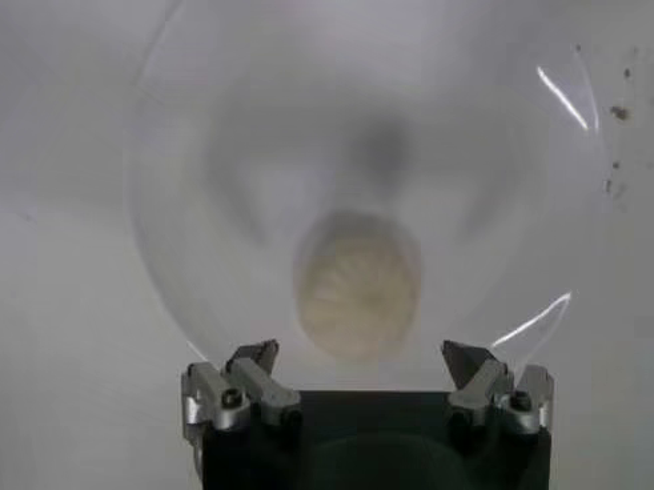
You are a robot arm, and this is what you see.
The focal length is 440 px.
**I'm wondering how far the bun at column 358, row 282 is from the point at column 257, row 91. Round it.**
0.14 meters

**please estimate depth for the point at column 501, row 44
Round it.**
0.29 meters

**What is the direct line distance between the point at column 232, row 318 and the point at column 357, row 179? Round it.**
0.13 meters

**distance from the point at column 501, row 44 to the point at column 57, row 235? Round it.**
0.32 meters

